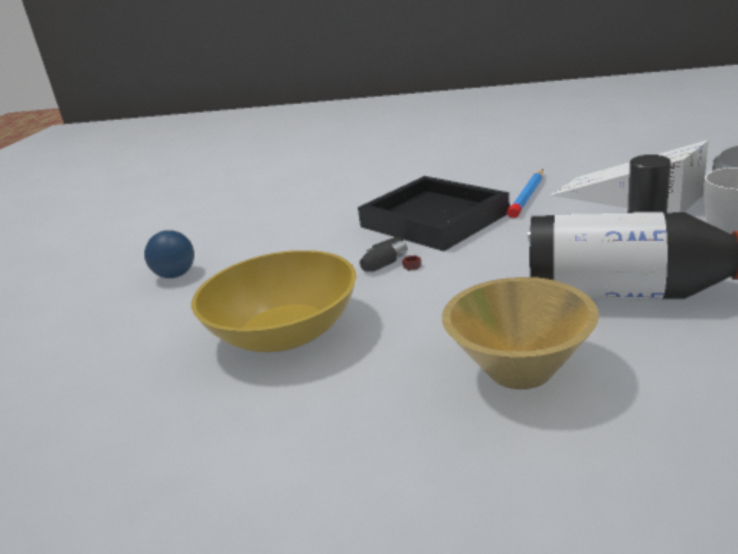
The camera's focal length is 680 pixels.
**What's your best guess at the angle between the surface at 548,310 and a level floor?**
Roughly 58 degrees.

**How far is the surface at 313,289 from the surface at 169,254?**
Roughly 13.2 cm.

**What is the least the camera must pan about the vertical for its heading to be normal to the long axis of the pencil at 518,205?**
Roughly 64 degrees.

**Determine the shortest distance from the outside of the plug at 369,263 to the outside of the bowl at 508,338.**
Roughly 12.5 cm.

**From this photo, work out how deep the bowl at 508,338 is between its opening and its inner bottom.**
Roughly 3.5 cm.

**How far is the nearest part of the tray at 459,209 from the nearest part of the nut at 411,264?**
Roughly 2.6 cm.

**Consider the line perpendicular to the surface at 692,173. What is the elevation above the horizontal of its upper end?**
Roughly 0 degrees.

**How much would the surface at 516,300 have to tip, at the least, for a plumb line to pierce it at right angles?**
Roughly 58 degrees.

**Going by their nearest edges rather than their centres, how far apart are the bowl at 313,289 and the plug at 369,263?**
Roughly 3.9 cm.

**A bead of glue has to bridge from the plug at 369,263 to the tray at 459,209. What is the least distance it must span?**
Roughly 2.1 cm.

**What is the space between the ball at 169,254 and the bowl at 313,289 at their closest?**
Roughly 7.8 cm.

